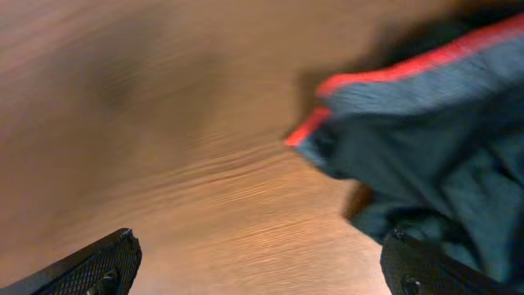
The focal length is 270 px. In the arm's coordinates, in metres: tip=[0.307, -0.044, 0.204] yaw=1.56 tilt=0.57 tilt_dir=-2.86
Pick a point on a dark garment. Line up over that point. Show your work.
Dark garment: at (415, 130)
Spot straight below the gripper: (294, 197)
Gap right in the picture ≈ 0.126 m
Gap up in the picture ≈ 0.072 m
Picture right, in the arm's axes = (cos(yaw), sin(yaw)) = (cos(1.56), sin(1.56)) = (0.011, 1.000)
Picture up, in the arm's axes = (-sin(yaw), cos(yaw)) = (-1.000, 0.011)
Move = gap right * picture right + gap up * picture up = 0.126 * (0.011, 1.000) + 0.072 * (-1.000, 0.011) = (-0.071, 0.127) m
New position = tip + move = (0.307, -0.044) + (-0.071, 0.127) = (0.236, 0.083) m
Distance to move = sqrt((-0.071)^2 + 0.127^2) = 0.145 m
Lined up to begin with (within 0.02 m)? 0.145 >= 0.02, so no
